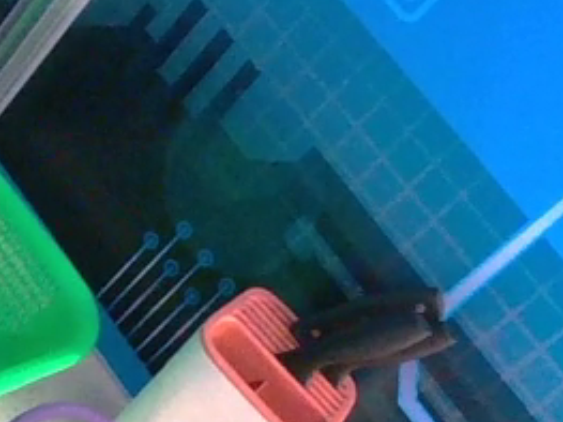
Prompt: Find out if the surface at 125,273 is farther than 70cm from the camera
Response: Yes.

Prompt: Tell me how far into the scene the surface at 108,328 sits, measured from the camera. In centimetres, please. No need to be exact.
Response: 90cm.

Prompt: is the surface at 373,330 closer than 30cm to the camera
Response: No.

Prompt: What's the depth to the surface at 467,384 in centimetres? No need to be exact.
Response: 73cm.

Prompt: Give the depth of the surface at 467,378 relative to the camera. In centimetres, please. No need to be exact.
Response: 73cm.

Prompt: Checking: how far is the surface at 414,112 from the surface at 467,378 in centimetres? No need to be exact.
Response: 24cm.

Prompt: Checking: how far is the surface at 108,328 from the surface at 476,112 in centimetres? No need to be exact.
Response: 45cm.

